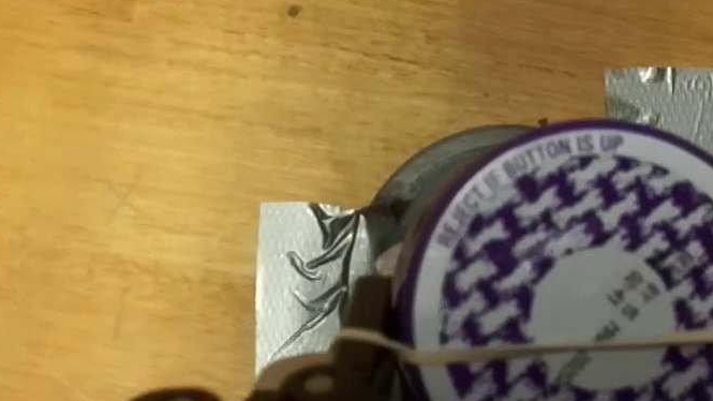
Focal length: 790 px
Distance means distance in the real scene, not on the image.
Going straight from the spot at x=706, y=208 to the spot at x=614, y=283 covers 20 mm.
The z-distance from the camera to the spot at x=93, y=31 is 270 mm.
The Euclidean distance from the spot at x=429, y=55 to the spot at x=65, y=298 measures 140 mm.
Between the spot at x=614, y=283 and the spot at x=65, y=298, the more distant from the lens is the spot at x=65, y=298.
